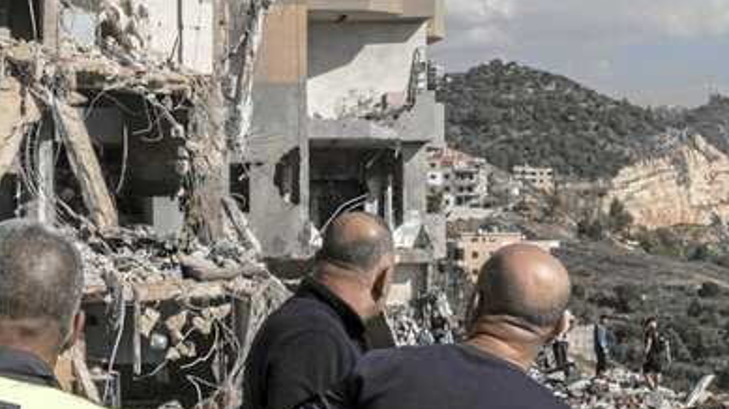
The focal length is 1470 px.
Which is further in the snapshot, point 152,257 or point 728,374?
point 728,374

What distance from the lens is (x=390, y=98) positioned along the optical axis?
3362 cm

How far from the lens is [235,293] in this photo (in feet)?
61.2

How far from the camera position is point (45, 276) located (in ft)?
8.54

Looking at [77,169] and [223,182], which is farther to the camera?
[223,182]

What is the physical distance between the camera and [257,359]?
13.9 feet

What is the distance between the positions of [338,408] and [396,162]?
30.8 m

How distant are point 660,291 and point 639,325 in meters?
13.8

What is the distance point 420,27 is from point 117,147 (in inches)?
501

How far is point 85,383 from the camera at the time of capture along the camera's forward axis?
53.9 ft

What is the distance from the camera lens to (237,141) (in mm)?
25033

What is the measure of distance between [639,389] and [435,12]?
47.0ft

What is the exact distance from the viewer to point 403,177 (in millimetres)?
34078

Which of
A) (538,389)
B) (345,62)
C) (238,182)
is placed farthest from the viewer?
(345,62)

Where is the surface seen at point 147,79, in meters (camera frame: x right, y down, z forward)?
(-2.90, -1.66, 19.57)

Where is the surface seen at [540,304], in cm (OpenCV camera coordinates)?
(39, 23, 330)

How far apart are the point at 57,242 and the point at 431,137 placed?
3126cm

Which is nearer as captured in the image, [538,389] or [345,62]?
[538,389]

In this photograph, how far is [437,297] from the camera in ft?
105

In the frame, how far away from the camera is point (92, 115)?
22150 millimetres

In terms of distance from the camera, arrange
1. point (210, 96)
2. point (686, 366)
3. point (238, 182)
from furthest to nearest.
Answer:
1. point (686, 366)
2. point (238, 182)
3. point (210, 96)

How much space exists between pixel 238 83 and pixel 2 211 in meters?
6.70

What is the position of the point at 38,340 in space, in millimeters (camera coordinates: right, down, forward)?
(-584, 243, 2608)
